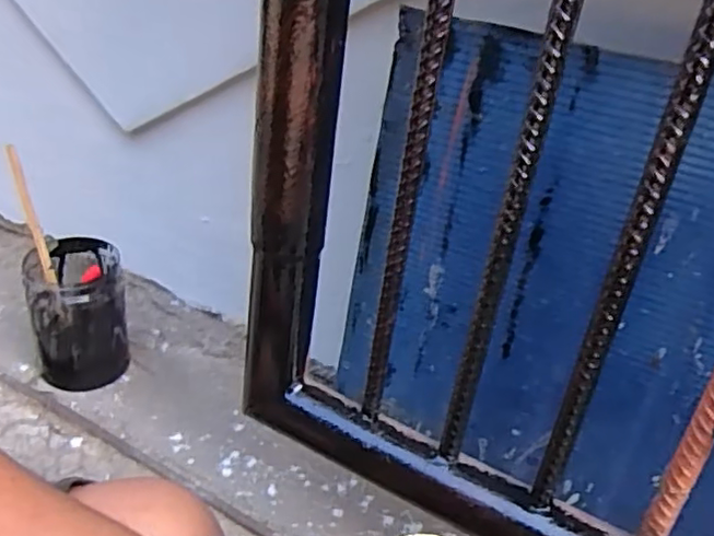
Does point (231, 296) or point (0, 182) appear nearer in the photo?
point (231, 296)

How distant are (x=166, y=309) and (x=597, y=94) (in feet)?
1.784

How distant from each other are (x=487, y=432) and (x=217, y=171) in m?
0.365

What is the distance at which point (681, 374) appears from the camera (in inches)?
17.34

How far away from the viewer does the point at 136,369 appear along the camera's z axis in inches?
27.69

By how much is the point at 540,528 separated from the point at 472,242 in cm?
19.5

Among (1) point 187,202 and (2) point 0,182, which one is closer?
(1) point 187,202

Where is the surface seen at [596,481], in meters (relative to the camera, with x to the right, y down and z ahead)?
(0.179, 0.160, 0.497)

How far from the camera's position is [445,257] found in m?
0.496

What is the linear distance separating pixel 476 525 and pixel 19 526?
0.262 meters

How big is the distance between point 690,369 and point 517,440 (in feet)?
0.472

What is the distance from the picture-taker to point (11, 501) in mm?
355

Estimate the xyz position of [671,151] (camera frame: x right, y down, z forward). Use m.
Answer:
(0.142, -0.053, 0.301)

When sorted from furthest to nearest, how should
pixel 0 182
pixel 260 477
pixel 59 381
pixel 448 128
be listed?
1. pixel 0 182
2. pixel 59 381
3. pixel 260 477
4. pixel 448 128

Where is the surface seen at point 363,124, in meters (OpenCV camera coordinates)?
(0.006, -0.124, 0.571)

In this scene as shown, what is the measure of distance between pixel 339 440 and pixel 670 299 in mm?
239

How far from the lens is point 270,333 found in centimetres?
46.0

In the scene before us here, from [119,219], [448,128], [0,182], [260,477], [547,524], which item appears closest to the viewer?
[547,524]

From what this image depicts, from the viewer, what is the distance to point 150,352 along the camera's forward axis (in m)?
0.733

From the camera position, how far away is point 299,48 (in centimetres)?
35.8

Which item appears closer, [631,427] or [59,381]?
[631,427]

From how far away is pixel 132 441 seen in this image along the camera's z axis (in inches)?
24.42

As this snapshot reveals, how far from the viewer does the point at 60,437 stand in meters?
0.608
